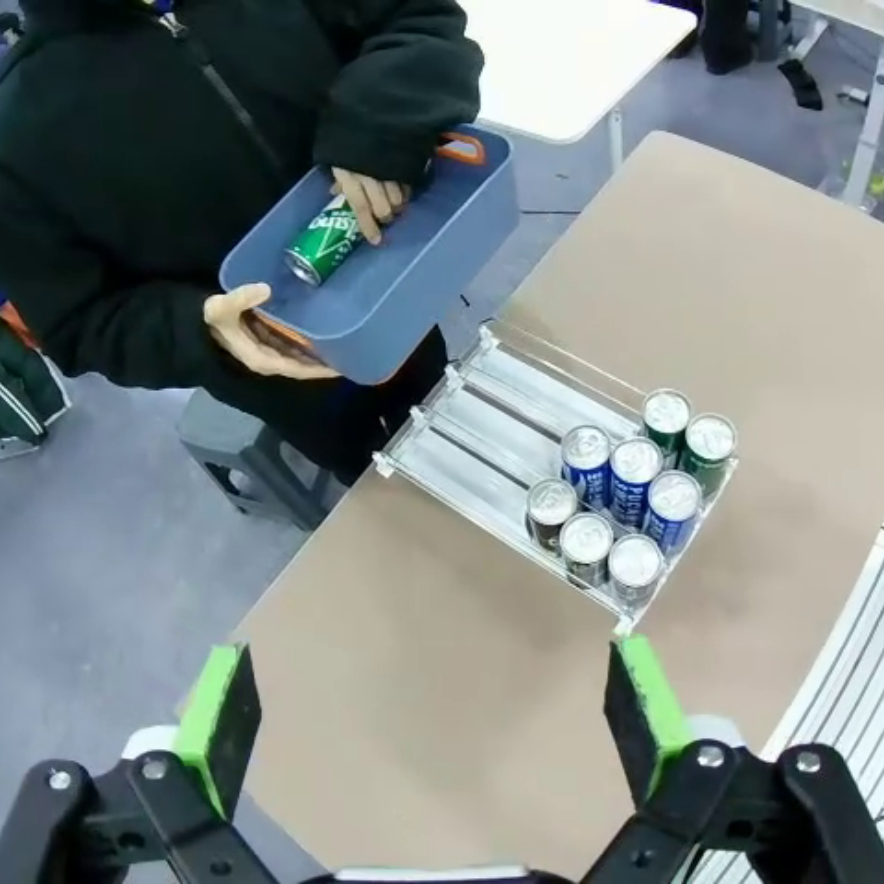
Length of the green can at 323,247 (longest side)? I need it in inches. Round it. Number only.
3
